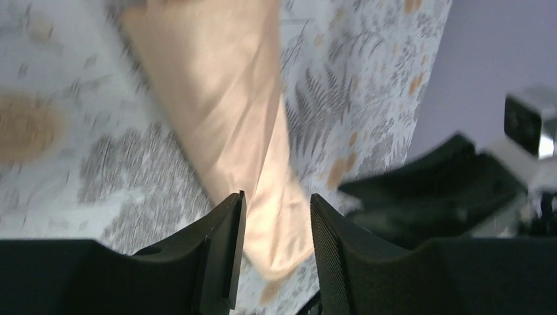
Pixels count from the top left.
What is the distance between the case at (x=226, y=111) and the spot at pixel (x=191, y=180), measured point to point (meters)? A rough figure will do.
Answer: The distance is about 0.06 meters.
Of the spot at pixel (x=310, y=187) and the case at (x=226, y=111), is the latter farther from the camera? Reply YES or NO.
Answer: NO
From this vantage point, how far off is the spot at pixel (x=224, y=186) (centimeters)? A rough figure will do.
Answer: The spot at pixel (x=224, y=186) sits about 19 centimeters away.
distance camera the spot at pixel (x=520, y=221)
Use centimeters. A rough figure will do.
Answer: Somewhere near 20 centimeters.
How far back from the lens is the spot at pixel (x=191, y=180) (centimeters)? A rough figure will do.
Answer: Roughly 20 centimeters.
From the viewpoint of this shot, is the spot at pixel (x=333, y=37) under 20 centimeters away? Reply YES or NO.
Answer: NO
